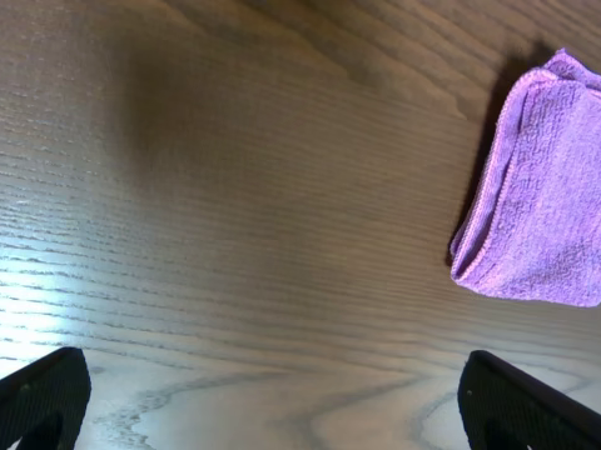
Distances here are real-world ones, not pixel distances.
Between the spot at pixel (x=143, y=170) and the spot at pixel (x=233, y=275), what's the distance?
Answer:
approximately 75 mm
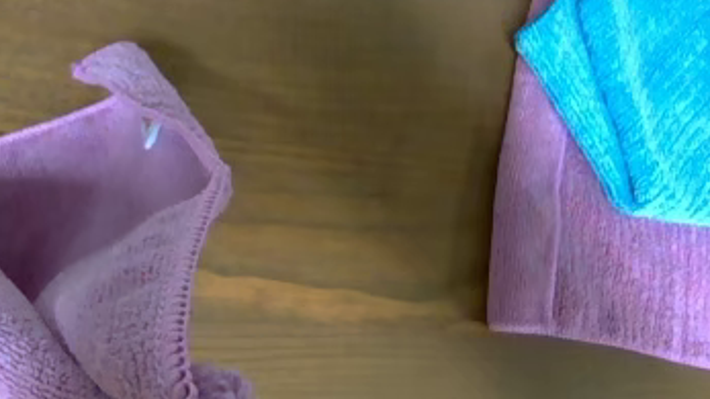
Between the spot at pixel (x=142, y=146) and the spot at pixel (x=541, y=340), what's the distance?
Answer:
approximately 236 mm
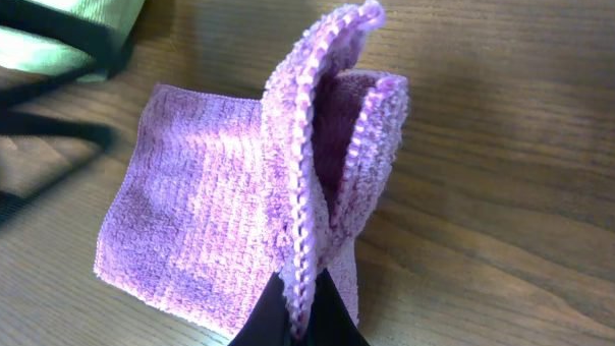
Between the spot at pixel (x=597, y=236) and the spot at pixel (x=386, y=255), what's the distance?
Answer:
approximately 105 mm
